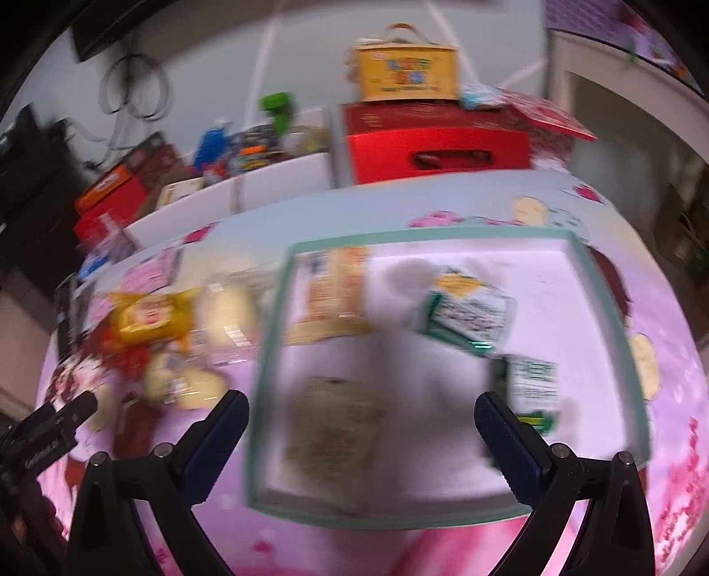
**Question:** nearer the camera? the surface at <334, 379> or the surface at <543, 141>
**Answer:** The surface at <334, 379> is nearer the lens.

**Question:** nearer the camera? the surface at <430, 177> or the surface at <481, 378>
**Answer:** The surface at <481, 378> is nearer the lens.

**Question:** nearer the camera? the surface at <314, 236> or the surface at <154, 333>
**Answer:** The surface at <154, 333> is nearer the lens.

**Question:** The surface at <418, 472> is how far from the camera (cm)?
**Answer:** It's 15.4 cm away.

